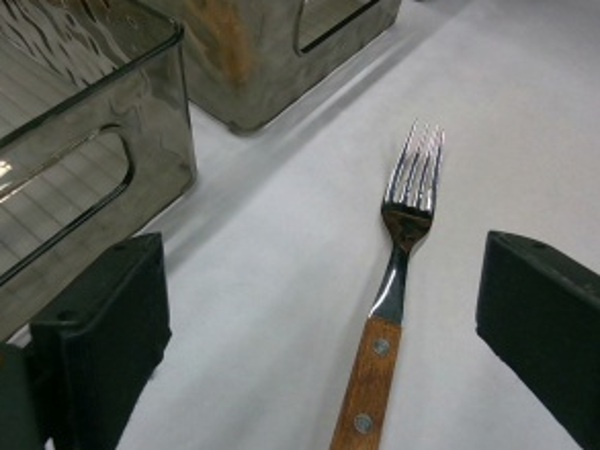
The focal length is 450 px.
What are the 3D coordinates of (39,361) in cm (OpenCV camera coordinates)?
(-3.8, 2.0, 6.4)

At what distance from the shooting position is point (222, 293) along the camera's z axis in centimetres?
17.7

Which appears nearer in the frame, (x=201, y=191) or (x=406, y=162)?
(x=201, y=191)

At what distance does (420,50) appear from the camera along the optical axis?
28.1 cm

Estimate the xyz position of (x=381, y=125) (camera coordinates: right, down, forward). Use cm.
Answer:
(4.4, -5.3, 23.9)

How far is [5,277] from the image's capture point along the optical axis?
0.139 meters

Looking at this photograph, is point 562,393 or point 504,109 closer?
point 562,393

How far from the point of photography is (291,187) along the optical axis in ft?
0.689

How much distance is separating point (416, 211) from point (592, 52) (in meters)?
0.201

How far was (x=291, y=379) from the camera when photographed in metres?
0.160

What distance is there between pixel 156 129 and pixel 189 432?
0.106m

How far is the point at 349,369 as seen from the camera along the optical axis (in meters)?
0.164

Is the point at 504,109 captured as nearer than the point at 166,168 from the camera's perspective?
No

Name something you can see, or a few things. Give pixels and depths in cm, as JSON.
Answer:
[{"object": "fork", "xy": [398, 279], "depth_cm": 18.2}]

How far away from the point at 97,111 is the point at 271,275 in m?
0.090

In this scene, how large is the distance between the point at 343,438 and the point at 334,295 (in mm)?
56

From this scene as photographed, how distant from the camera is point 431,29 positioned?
295mm

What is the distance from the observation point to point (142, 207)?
18.0 centimetres
